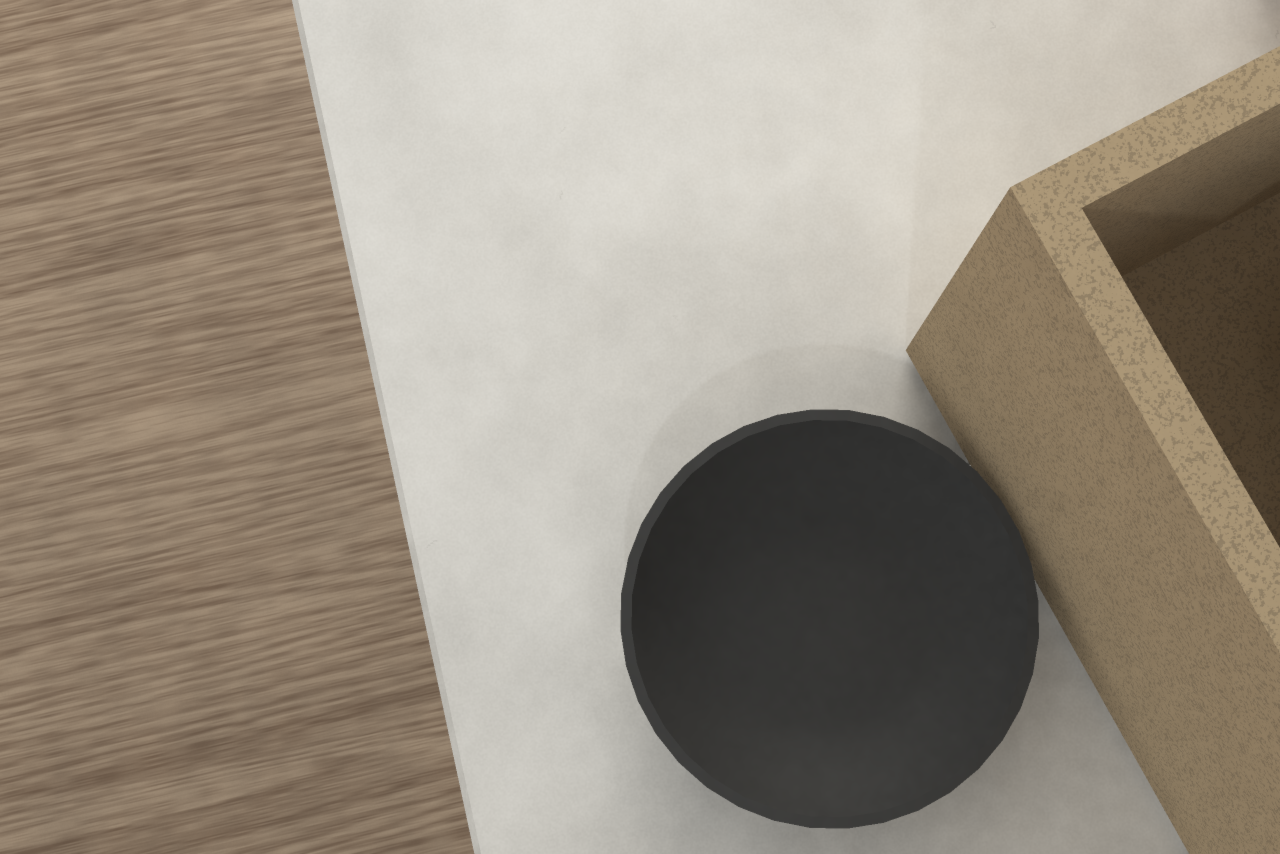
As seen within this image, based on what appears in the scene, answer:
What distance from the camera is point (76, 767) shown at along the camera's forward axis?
121.6cm

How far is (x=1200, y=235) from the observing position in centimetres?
58.6

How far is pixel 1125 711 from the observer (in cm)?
54.9

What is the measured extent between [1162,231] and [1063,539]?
85mm

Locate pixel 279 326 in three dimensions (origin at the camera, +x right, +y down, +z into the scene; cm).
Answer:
(-22.2, -6.2, 125.9)

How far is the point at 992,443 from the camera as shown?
0.54 metres

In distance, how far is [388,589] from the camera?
1233 millimetres

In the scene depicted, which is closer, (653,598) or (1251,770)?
(1251,770)

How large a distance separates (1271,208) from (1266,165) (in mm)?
83

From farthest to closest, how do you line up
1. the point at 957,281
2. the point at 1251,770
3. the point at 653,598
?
the point at 653,598 > the point at 957,281 > the point at 1251,770

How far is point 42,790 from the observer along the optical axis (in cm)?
121.4

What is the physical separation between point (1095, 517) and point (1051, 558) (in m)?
0.06

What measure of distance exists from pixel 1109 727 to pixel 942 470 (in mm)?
87

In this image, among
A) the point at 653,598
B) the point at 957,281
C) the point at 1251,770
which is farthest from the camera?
the point at 653,598

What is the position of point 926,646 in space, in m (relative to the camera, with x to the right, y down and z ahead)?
(0.080, 0.061, 0.568)

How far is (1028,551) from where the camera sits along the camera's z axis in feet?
1.85

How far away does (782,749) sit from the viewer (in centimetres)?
56.1

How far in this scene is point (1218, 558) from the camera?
40.8cm

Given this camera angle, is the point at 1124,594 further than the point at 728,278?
No

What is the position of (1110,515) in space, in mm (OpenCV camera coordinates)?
(108, 20, 467)

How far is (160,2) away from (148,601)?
0.38 meters

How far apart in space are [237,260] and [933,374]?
77.9cm

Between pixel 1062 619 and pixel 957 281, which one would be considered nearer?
pixel 957 281
